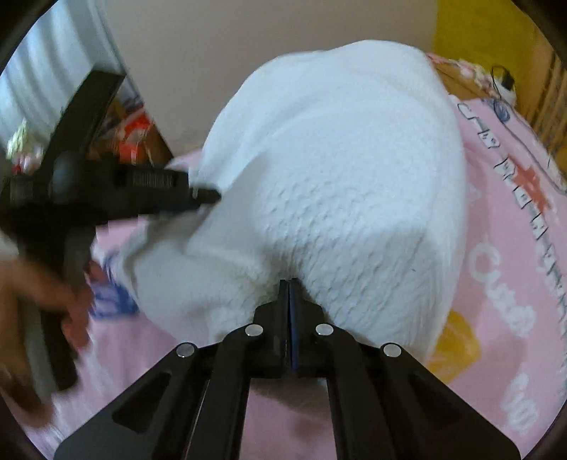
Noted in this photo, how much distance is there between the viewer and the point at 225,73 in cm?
70.5

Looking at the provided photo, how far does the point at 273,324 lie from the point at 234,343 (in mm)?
19

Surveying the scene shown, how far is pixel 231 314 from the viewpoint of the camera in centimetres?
9.8

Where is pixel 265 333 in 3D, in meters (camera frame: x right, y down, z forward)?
(-0.007, 0.037, 0.077)

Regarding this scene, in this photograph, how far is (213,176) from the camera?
19.6 cm

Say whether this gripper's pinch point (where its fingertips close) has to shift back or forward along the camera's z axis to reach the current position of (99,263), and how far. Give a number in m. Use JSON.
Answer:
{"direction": "forward", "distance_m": 0.089}

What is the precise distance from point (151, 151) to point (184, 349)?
1.115 meters

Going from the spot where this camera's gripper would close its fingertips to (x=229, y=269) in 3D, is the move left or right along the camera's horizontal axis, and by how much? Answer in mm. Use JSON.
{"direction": "left", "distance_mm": 31}

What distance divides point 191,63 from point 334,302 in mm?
974

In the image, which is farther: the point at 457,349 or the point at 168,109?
the point at 168,109

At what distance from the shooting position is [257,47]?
0.631 metres

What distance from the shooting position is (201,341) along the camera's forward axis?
0.344 feet

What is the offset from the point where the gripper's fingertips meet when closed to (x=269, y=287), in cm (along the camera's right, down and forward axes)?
(-0.9, -1.0, -2.1)

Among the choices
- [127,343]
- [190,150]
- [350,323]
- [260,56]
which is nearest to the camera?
[350,323]

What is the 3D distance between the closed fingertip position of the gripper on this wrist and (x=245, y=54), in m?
0.938

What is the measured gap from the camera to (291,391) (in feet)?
0.259

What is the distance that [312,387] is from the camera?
0.077 m

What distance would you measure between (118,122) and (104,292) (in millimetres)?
1376

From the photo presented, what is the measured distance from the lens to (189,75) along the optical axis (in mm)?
662

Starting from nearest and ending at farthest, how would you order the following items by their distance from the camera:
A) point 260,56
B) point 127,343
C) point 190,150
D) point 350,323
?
point 350,323 → point 127,343 → point 260,56 → point 190,150

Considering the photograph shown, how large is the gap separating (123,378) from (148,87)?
3.314 ft

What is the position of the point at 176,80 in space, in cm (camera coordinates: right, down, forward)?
(-45.4, -64.3, 66.2)

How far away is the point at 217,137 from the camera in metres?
0.203

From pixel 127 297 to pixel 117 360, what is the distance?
0.241ft

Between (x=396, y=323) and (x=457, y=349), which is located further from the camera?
(x=457, y=349)

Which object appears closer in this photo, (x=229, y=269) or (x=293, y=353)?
(x=293, y=353)

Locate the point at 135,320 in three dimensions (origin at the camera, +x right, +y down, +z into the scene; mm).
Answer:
(-154, 88, 173)
